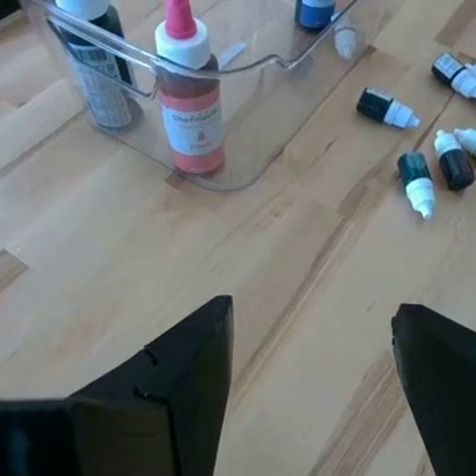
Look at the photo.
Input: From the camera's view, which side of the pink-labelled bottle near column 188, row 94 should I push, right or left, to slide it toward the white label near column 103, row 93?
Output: right
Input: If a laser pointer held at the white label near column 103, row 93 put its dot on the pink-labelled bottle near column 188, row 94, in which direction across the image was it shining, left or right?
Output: right
